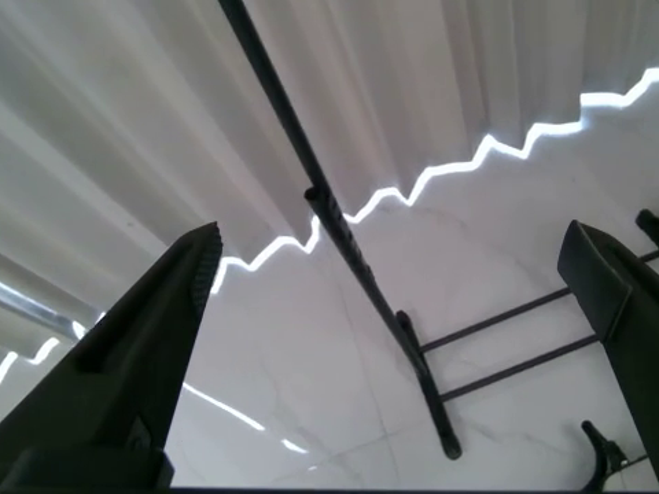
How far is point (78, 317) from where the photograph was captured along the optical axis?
157.4 centimetres

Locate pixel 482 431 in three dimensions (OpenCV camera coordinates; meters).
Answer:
(0.370, 0.445, 1.052)

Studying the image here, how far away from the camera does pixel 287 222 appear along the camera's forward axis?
144.3 cm

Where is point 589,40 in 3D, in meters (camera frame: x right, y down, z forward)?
(0.758, -0.603, 1.248)

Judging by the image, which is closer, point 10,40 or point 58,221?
point 10,40

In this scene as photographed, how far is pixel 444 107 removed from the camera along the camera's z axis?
1.313 m

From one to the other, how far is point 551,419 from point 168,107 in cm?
116.6

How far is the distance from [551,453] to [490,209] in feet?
2.294

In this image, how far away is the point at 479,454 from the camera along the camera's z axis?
102.9cm

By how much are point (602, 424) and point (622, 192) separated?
666 millimetres

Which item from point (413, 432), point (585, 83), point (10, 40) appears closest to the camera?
point (10, 40)

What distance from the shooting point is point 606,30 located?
1.236m

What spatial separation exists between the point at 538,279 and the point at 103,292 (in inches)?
52.77

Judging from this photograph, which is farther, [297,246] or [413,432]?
[297,246]

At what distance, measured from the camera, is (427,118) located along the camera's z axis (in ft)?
4.386

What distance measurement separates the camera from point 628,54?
1.310 m

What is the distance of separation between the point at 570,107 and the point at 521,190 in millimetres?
319

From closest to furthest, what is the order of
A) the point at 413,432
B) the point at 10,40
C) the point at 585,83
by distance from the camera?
the point at 10,40 → the point at 413,432 → the point at 585,83

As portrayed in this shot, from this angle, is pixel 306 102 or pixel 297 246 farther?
pixel 297 246

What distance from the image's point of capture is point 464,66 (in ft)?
4.031

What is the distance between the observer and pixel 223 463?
1233mm

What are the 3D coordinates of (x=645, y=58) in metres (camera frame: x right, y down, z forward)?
(0.996, -0.595, 1.336)

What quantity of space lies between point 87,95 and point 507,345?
1168 millimetres
